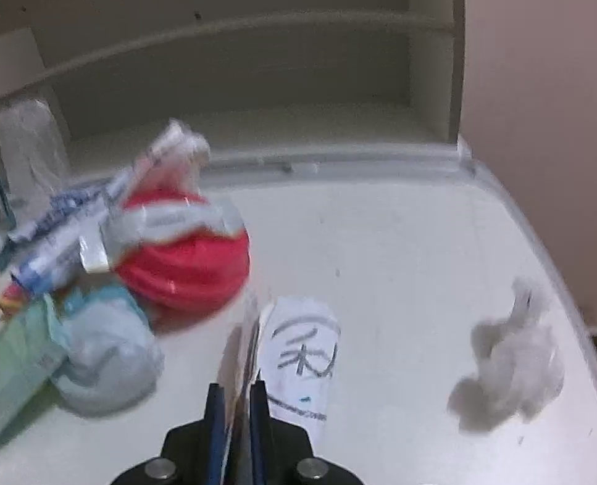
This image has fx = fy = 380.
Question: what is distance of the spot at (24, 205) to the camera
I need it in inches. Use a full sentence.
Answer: The spot at (24, 205) appears at a camera distance of 9.8 in.

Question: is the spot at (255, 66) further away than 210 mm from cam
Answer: Yep

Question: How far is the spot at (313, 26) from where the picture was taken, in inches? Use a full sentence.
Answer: The range from the camera to the spot at (313, 26) is 11.6 in.

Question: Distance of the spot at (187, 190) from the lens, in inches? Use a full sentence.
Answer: From the viewpoint of this photo, the spot at (187, 190) is 9.3 in away.

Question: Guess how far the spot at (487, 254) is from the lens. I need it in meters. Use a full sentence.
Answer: The spot at (487, 254) appears at a camera distance of 0.233 m.

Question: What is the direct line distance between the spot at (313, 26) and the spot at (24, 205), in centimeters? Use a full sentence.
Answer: The real-world distance between the spot at (313, 26) and the spot at (24, 205) is approximately 28.4 cm.

